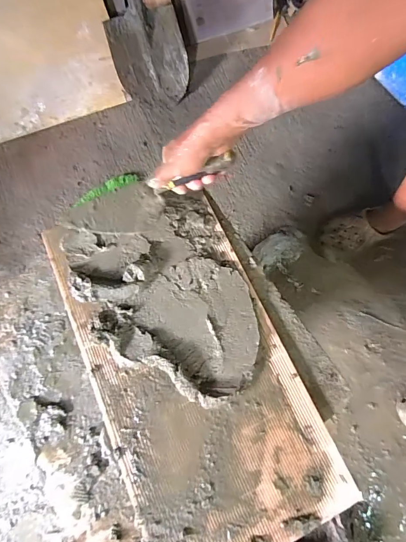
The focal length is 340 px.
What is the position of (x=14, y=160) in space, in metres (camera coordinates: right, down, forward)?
(-0.612, -0.368, 1.120)

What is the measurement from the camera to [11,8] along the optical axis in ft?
3.039

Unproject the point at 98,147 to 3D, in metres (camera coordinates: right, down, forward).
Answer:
(-0.342, -0.411, 1.109)

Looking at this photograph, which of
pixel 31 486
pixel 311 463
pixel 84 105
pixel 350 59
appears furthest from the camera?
pixel 84 105

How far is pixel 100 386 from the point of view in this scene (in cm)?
56.1

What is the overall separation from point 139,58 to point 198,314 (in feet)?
2.964

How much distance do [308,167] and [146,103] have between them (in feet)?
1.928

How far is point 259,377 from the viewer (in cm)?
54.3

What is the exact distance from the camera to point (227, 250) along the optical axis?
60.0 cm

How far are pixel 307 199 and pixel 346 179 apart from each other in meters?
0.152

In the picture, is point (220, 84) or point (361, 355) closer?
point (361, 355)

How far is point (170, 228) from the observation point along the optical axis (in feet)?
2.008

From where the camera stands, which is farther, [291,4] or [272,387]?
[291,4]

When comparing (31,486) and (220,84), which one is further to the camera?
(220,84)

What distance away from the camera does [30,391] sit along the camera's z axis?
1.894ft

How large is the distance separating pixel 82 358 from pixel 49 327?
0.270ft

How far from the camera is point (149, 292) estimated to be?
0.588 metres

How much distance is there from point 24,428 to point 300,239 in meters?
0.771

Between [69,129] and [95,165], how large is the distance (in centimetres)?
17.9

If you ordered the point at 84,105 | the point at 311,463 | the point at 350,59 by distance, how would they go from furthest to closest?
the point at 84,105 > the point at 311,463 > the point at 350,59

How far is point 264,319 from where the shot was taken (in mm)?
568

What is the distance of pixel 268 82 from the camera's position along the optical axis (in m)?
0.337

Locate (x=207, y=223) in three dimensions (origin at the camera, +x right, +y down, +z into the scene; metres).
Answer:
(0.012, -0.090, 0.613)
